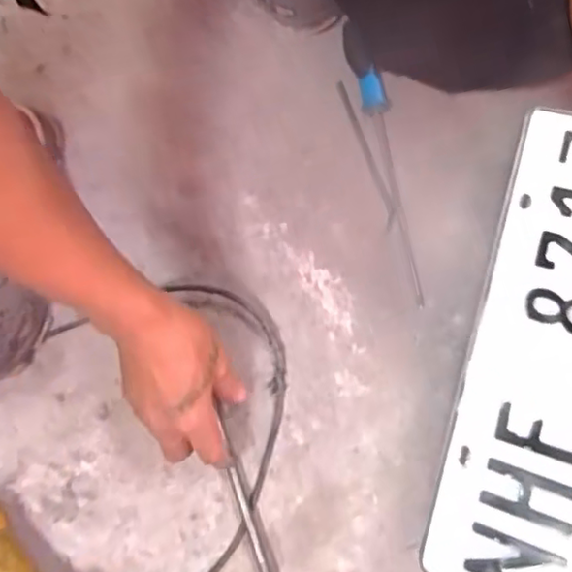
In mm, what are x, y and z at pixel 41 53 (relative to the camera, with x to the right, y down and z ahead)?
(-261, -256, 670)

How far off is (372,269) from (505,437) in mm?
192

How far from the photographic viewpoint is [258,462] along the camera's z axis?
59.3 centimetres

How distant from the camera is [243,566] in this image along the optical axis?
0.588m

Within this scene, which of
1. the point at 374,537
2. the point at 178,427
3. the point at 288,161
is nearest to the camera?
the point at 178,427

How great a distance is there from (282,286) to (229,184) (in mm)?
125

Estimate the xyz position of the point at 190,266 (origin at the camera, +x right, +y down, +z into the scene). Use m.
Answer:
(-0.089, -0.026, 0.628)

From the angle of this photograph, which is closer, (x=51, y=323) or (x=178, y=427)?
(x=178, y=427)

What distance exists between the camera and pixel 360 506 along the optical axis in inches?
22.74

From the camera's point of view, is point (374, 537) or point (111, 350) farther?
point (111, 350)

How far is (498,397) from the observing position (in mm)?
488

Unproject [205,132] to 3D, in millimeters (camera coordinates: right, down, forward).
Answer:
(-85, -169, 658)

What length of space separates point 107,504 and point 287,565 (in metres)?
0.167

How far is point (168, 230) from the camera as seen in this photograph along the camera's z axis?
643mm

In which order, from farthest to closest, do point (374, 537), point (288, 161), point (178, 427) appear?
1. point (288, 161)
2. point (374, 537)
3. point (178, 427)

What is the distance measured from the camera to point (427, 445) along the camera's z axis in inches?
22.21

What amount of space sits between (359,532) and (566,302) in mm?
267

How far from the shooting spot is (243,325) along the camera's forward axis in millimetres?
609

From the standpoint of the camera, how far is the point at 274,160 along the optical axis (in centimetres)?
63.5

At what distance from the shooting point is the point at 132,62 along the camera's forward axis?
0.674 metres

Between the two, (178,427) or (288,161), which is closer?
(178,427)

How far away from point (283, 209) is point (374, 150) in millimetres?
110

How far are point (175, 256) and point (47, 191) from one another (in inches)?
8.88
